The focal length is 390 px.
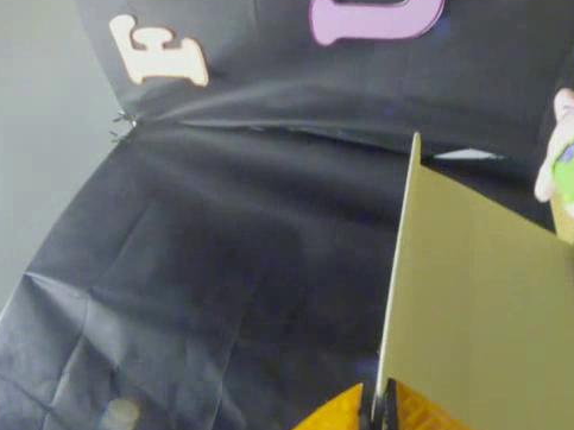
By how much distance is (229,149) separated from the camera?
1155 mm

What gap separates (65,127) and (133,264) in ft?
2.711

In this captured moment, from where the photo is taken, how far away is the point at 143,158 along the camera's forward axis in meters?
1.177

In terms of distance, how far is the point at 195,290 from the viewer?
0.890 metres

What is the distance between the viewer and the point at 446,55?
2.605ft

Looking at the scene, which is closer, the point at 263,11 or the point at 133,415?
the point at 133,415

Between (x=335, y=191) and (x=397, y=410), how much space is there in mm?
936

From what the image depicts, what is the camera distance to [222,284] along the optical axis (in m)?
0.894

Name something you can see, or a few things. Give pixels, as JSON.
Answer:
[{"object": "lid", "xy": [475, 315]}]

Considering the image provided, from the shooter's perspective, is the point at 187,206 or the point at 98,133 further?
the point at 98,133

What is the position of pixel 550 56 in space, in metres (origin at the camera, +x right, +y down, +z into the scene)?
(0.572, -0.440, 0.676)

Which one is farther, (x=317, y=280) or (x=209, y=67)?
(x=209, y=67)

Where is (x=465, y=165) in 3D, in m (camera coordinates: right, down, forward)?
(0.513, -0.173, 1.048)

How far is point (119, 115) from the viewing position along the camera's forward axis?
1361mm

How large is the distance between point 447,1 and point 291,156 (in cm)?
63.5

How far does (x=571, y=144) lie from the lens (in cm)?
45.7

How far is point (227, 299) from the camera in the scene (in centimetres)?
86.9

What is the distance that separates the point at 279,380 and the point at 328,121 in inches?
31.56
